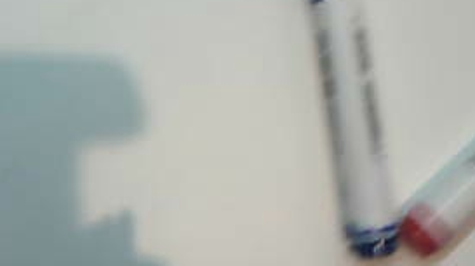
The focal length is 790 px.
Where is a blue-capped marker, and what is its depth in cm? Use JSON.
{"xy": [369, 211], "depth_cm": 24.3}
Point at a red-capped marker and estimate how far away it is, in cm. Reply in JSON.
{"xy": [454, 197], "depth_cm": 24.4}
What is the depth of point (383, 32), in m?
0.264
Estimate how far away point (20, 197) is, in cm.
24.0
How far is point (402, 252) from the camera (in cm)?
25.3
